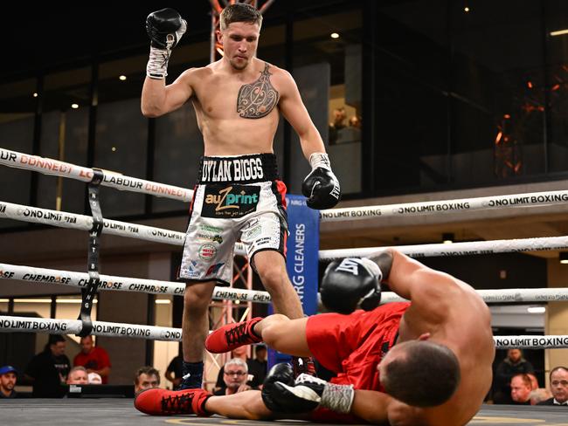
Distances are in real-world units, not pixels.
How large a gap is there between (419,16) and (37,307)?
6954 millimetres

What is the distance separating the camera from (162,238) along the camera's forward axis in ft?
12.8

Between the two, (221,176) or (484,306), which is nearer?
(484,306)

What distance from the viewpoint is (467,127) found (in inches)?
378

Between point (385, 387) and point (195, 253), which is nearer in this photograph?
point (385, 387)

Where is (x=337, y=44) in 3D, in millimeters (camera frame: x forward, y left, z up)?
(10492, -670, 2108)

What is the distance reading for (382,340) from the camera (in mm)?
2176

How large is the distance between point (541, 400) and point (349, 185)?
15.9 ft

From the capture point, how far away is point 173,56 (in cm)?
1182

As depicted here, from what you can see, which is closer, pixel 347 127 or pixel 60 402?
pixel 60 402

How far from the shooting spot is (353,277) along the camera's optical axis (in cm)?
186

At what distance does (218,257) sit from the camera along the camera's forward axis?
298cm

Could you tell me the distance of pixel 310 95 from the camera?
1054cm

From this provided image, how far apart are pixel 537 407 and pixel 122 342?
28.4ft

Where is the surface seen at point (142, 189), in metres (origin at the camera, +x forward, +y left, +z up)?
(3.86, 0.65, 0.11)

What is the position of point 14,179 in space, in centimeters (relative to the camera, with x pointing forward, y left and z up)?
(1276, 409, 51)

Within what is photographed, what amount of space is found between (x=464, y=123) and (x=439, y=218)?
1.15m

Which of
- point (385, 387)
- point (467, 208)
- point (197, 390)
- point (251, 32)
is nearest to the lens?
point (385, 387)

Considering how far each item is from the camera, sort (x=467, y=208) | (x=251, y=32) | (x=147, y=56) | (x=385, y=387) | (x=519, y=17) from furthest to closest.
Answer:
(x=147, y=56)
(x=519, y=17)
(x=467, y=208)
(x=251, y=32)
(x=385, y=387)

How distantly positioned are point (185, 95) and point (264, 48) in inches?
326

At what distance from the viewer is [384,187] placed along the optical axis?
9891 millimetres

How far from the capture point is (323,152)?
318 cm

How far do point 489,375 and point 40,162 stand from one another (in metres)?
2.19
